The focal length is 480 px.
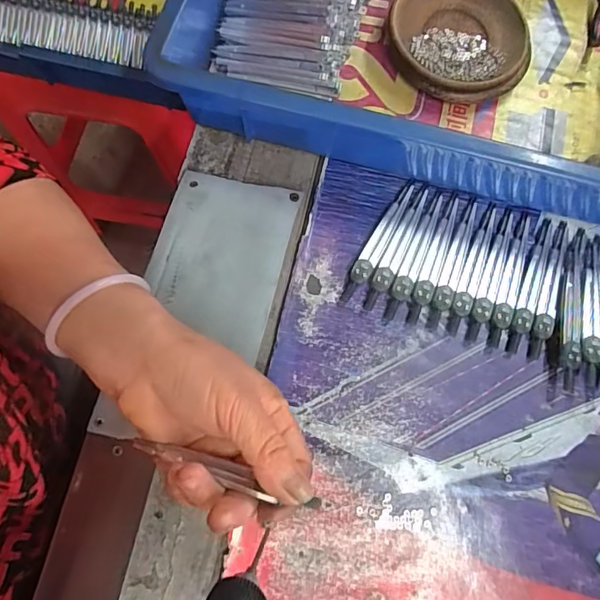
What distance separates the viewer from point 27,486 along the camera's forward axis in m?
0.30

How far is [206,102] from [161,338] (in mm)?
171

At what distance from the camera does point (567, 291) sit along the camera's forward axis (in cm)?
34.7

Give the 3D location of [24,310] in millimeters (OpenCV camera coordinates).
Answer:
(-169, 5, 303)

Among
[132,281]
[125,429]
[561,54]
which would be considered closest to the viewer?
[132,281]

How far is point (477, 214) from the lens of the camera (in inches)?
14.52

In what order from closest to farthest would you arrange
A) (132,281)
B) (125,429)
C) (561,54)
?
(132,281) → (125,429) → (561,54)

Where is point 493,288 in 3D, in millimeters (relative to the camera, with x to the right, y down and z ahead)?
(145, -10, 349)

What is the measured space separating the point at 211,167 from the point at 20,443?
0.743ft

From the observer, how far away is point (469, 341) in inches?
13.61

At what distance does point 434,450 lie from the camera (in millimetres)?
328

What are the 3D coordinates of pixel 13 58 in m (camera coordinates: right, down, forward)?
(-0.318, -0.270, 0.526)

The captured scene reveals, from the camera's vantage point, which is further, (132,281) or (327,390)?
(327,390)

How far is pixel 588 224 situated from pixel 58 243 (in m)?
0.38

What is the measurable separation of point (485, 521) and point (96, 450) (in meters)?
0.26

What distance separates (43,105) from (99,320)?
1.612 feet

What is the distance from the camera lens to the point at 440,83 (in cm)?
36.4

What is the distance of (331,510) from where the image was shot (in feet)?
1.05

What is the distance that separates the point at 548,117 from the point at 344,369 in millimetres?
271

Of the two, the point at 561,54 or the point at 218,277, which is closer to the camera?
the point at 218,277

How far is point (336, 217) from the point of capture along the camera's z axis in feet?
1.21

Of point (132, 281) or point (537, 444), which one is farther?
point (537, 444)

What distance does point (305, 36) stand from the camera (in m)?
0.35
